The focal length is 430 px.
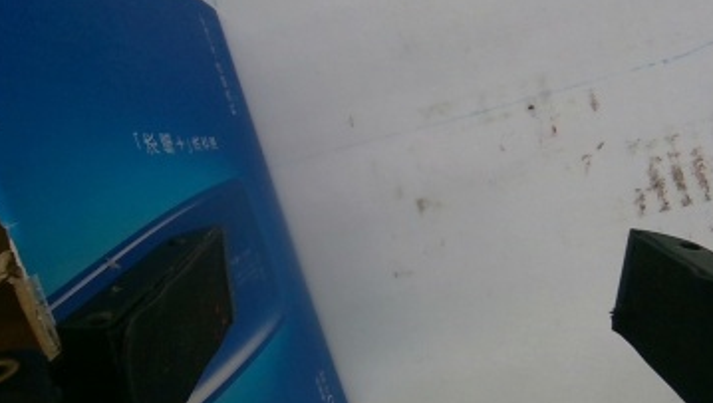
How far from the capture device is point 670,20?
20.8 cm

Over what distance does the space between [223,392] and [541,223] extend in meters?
0.178

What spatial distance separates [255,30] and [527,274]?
198 millimetres

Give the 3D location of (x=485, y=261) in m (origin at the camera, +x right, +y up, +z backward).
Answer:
(0.072, -0.033, -0.237)

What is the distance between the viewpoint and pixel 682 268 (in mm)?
70

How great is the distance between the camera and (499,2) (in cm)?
21.6

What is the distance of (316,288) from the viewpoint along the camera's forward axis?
0.249 metres

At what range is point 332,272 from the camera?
247 mm

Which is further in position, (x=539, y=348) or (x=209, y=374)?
(x=539, y=348)

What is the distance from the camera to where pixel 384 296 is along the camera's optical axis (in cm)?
24.6

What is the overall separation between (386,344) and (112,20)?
0.664 feet

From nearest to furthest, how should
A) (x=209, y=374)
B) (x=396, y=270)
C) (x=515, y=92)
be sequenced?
(x=209, y=374) → (x=515, y=92) → (x=396, y=270)

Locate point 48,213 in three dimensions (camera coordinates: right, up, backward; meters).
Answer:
(-0.063, -0.003, -0.091)

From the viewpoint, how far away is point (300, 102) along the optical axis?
234 mm

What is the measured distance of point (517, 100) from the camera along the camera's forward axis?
0.222 metres

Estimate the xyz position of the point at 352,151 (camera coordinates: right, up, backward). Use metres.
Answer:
(-0.002, 0.027, -0.235)

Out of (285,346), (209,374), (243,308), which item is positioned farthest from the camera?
(285,346)

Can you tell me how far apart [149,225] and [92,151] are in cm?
2.4

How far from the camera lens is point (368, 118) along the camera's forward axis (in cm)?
23.2

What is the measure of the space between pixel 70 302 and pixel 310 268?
0.534ft

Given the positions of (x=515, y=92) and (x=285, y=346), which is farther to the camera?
(x=515, y=92)

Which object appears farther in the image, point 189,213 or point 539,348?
point 539,348

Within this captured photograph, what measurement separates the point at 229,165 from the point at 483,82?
134mm
